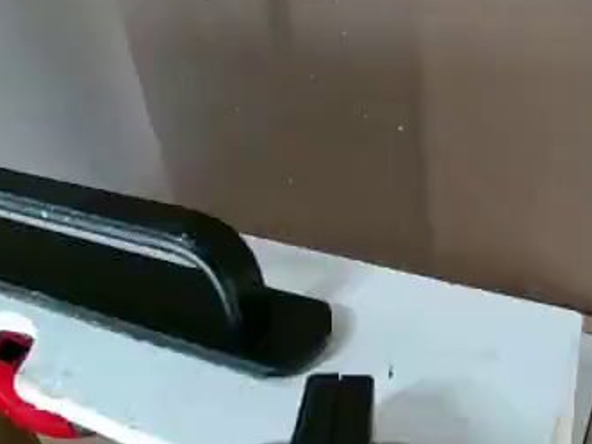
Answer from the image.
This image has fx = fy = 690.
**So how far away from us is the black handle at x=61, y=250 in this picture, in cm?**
That's 23.4 cm.

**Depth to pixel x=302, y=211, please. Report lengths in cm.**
39.3 cm or so.

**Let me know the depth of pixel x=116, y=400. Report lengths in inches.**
About 7.3 in from the camera.

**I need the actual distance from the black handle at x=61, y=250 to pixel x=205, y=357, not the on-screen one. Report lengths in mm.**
74 mm

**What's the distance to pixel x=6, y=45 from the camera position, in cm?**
About 45.2 cm from the camera.

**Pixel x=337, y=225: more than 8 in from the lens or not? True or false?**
true

